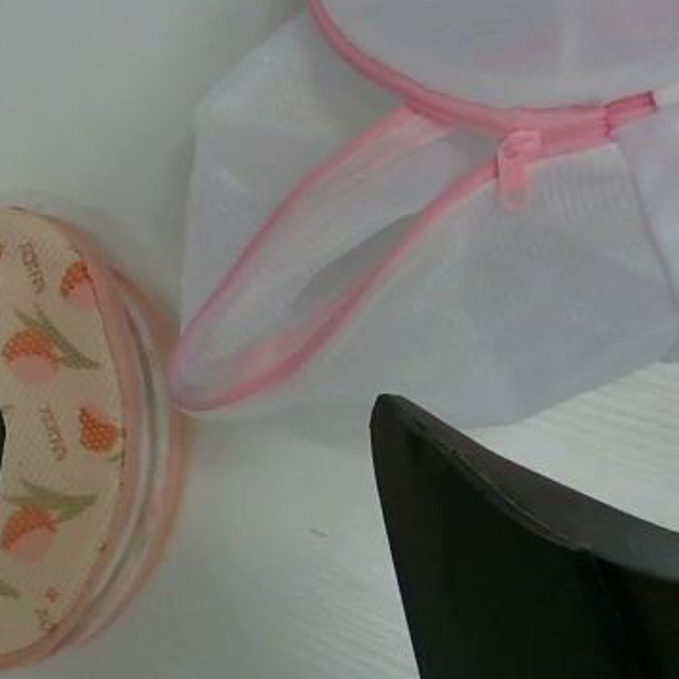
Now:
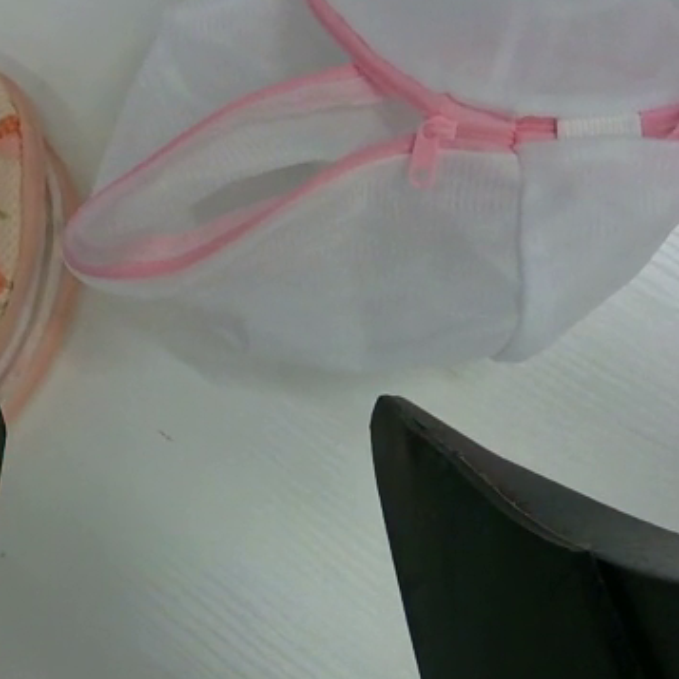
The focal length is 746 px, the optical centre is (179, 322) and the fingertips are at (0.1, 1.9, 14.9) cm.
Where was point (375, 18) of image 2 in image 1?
[415, 52]
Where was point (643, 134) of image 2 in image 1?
out of view
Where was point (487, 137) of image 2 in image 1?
[577, 135]
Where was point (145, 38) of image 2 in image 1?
[186, 145]
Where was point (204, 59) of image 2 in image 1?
[253, 148]
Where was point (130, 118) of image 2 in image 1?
[196, 237]
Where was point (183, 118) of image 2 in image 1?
[250, 219]
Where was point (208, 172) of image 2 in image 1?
[293, 267]
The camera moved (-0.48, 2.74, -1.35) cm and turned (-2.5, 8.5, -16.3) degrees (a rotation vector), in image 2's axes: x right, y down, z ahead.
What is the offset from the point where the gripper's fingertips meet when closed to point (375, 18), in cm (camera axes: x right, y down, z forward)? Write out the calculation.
Match in image 1: (415, 52)
Lens distortion: small
Corrected for the turn = (415, 52) rotated by (2.5, -8.5, 16.3) degrees = (370, 87)
Disparity in y = 87 − 18 = 69 px
Pixels from centre = 87 − 322 = -235 px
Depth = (focal length × move down − pixels from centre × move ahead) ÷ disparity = (746 × 2.74 − (-235) × (-1.35)) ÷ 69 = (2044.04 − 317.25) ÷ 69 = 1726.79 ÷ 69 = 25.0 cm
Right of the camera ≈ 6.6 cm
Down from the camera ≈ -10.3 cm
Offset = (right, down, depth) − fingertips = (6.6, -10.3, 25.0) − (0.1, 1.9, 14.9) = (6.5, -12.2, 10.1) cm
Between the fingers? no
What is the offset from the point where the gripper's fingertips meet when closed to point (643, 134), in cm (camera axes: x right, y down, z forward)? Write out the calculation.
Match in image 1: out of view, so can't triangulate
Depth by eye ≈ 22.7 cm
Right of the camera ≈ 14.4 cm
Down from the camera ≈ -5.8 cm
Offset = (right, down, depth) − fingertips = (14.4, -5.8, 22.7) − (0.1, 1.9, 14.9) = (14.3, -7.7, 7.8) cm
Between the fingers? no
